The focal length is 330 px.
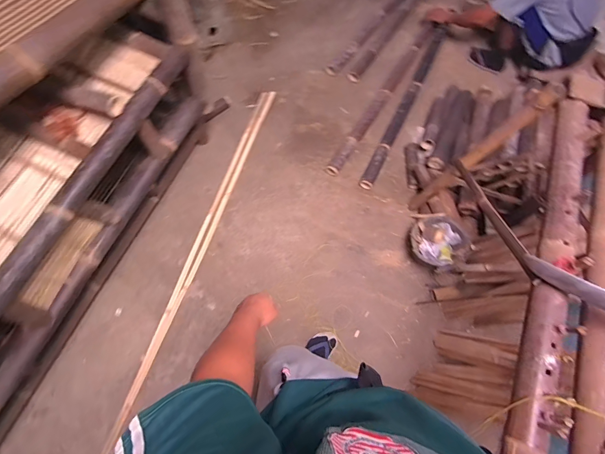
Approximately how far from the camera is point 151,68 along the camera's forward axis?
1.158m

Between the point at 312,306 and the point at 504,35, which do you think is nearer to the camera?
the point at 312,306

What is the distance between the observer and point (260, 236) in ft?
5.381

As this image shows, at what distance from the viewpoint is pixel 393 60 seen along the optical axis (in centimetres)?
197.8

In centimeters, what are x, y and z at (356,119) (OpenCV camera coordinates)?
(30.9, -61.5, 185.9)

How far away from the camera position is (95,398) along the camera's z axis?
1376 millimetres

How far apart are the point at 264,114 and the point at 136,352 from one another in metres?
1.340

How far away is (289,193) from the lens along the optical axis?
5.673ft

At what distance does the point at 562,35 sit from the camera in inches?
67.04

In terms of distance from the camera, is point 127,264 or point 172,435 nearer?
point 172,435

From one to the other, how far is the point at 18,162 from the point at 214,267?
0.819 m

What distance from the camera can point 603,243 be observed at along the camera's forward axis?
2.367ft

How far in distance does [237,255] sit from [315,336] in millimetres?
530

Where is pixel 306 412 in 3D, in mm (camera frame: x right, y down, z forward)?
(6, 248, 435)

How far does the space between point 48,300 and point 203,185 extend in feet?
2.816

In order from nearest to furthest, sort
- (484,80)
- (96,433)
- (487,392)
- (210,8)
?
(487,392) → (96,433) → (210,8) → (484,80)

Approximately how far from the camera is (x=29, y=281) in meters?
0.974

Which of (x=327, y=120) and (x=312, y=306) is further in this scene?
(x=327, y=120)

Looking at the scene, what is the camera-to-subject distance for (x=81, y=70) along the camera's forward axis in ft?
3.661

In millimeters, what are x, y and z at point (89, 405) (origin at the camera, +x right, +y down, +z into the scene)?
(-901, 757, 1379)

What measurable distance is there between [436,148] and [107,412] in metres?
2.000

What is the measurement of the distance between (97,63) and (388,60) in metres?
1.563

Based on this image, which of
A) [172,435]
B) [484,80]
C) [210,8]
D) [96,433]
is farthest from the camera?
[484,80]
